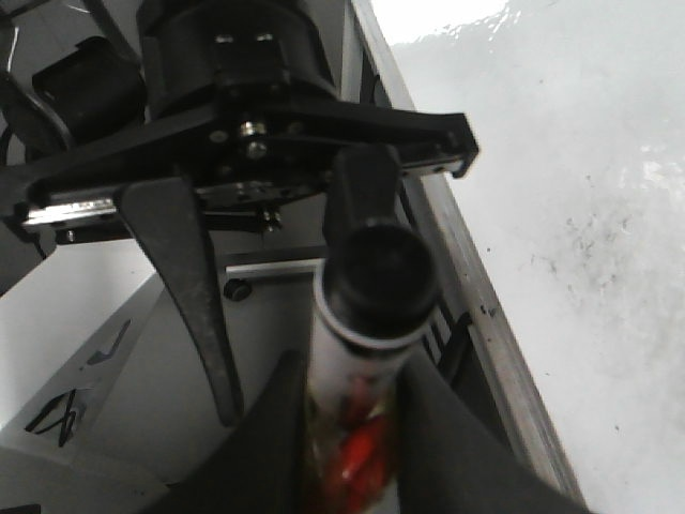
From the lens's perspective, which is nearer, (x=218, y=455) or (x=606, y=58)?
(x=218, y=455)

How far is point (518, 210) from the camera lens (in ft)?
1.085

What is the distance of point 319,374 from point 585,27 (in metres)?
0.341

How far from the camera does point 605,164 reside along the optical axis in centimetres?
29.6

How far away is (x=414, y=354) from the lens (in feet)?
0.343

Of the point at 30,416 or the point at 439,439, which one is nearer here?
the point at 439,439

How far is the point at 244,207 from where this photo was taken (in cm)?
19.9

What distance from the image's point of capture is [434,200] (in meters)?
0.387

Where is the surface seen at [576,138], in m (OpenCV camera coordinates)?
(0.138, -0.064, 0.317)

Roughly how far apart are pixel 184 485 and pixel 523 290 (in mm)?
270

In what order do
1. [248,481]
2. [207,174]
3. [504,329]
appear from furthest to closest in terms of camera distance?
[504,329] > [207,174] > [248,481]

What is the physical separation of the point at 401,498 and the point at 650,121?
10.67 inches

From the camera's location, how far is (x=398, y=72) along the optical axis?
1.622 ft

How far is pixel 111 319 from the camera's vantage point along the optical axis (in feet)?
1.519

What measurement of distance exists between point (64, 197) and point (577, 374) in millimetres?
242

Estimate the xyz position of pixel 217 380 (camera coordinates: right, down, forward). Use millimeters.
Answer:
(-36, 38, 148)

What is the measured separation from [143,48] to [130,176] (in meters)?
0.052

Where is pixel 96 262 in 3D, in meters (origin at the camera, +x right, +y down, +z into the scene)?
(-0.219, 0.015, 0.463)

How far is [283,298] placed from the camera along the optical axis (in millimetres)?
1376

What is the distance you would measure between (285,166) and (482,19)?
316mm

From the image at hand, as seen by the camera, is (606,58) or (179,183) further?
(606,58)

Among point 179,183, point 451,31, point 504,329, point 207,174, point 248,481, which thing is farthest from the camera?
point 451,31

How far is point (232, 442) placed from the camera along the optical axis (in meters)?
0.076
